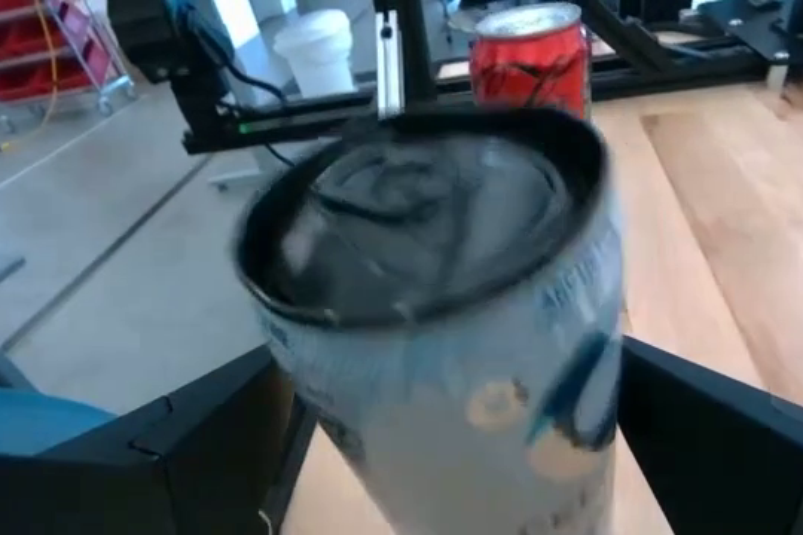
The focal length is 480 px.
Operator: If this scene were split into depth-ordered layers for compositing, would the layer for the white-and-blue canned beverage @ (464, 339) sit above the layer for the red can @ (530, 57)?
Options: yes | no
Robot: yes
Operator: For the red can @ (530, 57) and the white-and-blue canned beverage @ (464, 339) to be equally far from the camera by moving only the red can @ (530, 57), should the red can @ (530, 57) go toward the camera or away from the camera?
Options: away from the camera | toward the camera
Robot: toward the camera
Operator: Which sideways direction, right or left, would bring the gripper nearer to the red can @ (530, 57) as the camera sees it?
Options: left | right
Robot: right
